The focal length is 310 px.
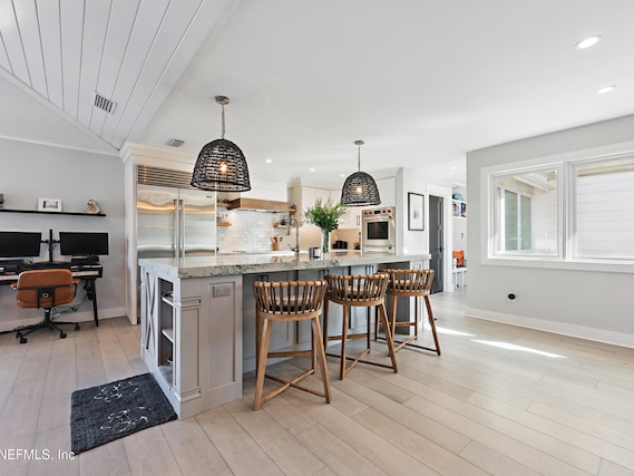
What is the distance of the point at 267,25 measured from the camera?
1990mm

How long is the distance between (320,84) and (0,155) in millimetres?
4248

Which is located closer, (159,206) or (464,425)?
(464,425)

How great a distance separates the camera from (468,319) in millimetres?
4583

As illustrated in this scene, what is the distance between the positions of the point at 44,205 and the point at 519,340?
623 cm

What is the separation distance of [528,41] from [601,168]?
8.42 ft

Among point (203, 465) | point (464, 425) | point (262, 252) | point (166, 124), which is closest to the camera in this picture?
point (203, 465)

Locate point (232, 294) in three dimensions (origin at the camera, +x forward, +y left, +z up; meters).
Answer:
(2.20, 0.61, -0.40)

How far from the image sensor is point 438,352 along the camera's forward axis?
10.2 feet

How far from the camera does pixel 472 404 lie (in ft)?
7.22

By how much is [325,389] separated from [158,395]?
124cm

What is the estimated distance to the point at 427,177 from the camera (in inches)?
255

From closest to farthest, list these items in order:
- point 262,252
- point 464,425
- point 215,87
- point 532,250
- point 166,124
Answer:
point 464,425, point 215,87, point 166,124, point 532,250, point 262,252

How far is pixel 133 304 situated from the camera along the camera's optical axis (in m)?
4.23

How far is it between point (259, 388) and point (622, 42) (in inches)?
136

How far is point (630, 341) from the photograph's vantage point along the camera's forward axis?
3473mm

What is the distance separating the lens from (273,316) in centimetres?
213

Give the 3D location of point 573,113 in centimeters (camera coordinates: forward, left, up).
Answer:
(342, -276, 135)

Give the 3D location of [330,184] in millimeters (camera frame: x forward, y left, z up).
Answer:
(7240, -303, 1245)

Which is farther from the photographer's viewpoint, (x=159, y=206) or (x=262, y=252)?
(x=262, y=252)

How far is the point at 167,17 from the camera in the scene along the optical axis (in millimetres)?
1875

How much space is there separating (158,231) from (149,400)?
2778 mm

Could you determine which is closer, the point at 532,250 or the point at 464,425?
the point at 464,425
